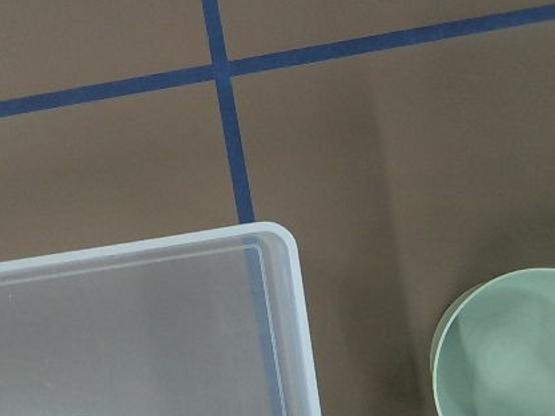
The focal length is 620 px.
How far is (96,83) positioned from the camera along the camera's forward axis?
37.4 centimetres

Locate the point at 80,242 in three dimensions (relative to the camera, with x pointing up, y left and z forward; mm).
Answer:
(-21, 120, 374)

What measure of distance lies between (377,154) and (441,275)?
0.083 m

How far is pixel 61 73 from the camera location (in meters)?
0.373

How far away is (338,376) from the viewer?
0.381 metres

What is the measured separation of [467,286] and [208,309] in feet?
0.519

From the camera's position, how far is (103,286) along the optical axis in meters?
0.373

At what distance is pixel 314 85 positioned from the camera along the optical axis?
1.246 ft

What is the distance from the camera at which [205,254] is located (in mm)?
375

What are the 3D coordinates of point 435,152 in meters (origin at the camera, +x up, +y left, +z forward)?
(0.034, -0.096, 0.383)

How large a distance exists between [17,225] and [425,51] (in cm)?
27.2

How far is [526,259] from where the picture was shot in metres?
0.387

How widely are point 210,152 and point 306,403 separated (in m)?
0.160

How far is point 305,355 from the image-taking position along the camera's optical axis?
11.12 inches
